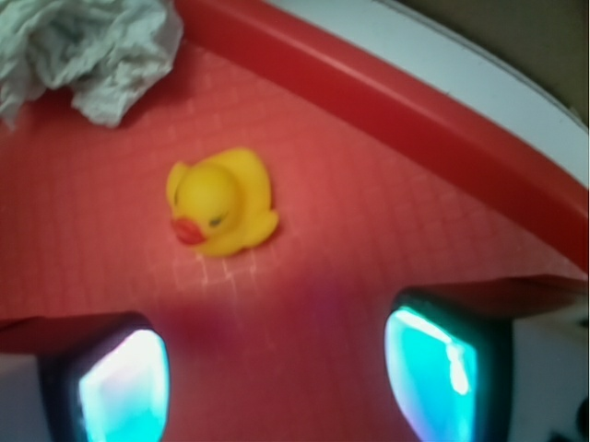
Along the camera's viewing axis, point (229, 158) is 9 cm out.
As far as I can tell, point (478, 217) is 10 cm from the camera.
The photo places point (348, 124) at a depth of 10 cm.
